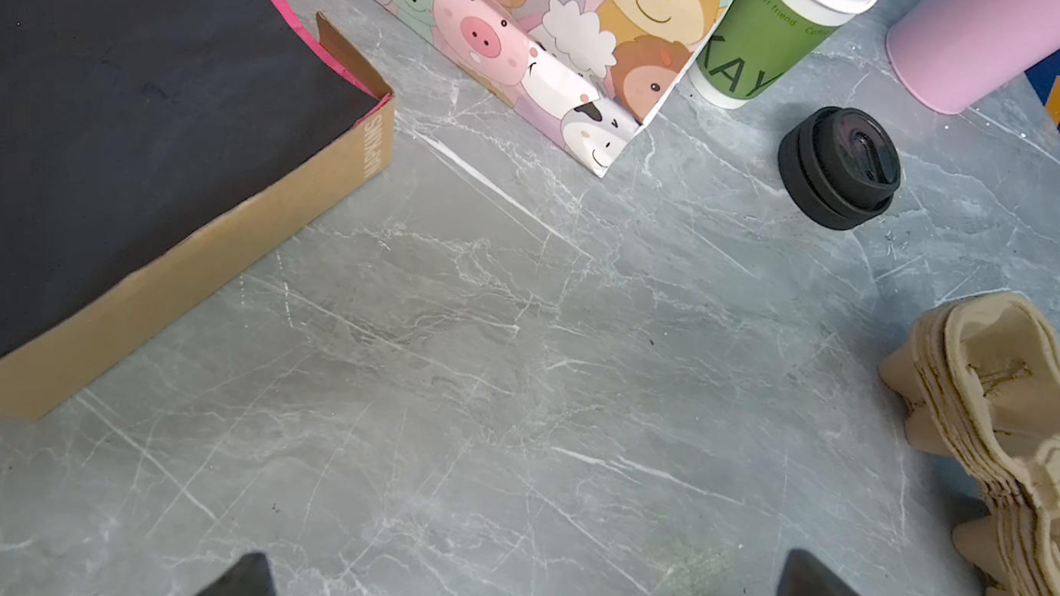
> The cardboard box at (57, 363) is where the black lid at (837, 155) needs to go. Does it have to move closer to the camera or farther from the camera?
Closer.
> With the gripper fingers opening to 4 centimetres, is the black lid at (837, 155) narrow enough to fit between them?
No.
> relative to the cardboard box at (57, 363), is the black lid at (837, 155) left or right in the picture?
Right.
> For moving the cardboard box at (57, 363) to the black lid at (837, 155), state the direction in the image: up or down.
Up.
